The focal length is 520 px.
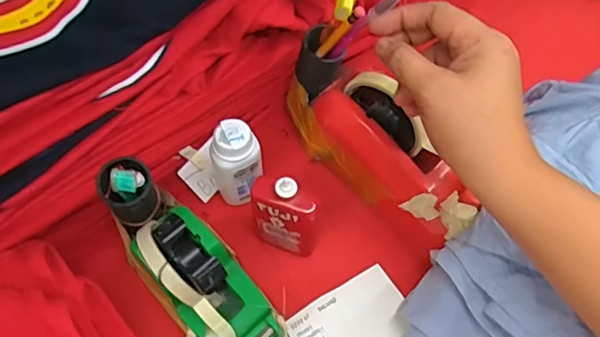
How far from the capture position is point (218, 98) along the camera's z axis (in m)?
0.504

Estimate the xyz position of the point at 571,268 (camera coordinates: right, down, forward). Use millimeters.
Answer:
(162, 60, 315)

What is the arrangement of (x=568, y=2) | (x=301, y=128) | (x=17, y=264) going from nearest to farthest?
(x=17, y=264), (x=301, y=128), (x=568, y=2)

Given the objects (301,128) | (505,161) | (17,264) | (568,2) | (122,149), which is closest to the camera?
(505,161)

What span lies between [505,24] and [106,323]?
1.961 ft

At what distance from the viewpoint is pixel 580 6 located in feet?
2.212

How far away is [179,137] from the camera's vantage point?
19.75 inches

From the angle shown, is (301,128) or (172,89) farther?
(301,128)

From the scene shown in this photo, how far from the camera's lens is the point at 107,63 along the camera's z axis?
0.439 m

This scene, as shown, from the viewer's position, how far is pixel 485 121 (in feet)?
1.072

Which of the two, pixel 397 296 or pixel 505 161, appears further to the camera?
pixel 397 296

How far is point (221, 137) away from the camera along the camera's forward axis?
0.439 meters

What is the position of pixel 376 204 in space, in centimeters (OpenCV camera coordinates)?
(7.6, 3.6, 52.0)

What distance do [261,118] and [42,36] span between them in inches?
8.89

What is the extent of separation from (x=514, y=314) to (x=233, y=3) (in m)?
0.336

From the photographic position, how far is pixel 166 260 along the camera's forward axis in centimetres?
40.0

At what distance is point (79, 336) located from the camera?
396 millimetres

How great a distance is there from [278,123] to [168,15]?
0.179 m

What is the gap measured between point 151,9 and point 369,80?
19.4 cm

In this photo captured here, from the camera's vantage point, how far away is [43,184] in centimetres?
44.0

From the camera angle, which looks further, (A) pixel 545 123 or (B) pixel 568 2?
(B) pixel 568 2

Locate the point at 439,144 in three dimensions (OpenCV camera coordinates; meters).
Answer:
(0.090, -0.016, 0.342)

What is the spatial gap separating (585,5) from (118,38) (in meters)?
0.576
